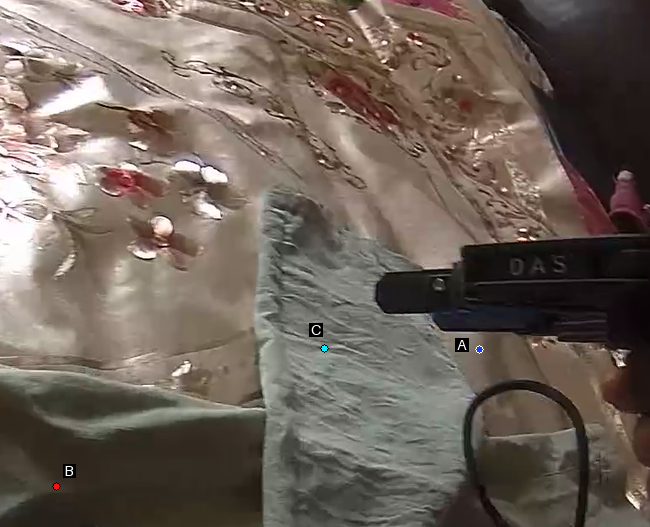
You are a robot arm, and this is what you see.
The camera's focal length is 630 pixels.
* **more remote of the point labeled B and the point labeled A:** The point labeled A.
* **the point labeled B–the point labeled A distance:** 31.6 centimetres.
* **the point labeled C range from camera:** 30.1 centimetres.
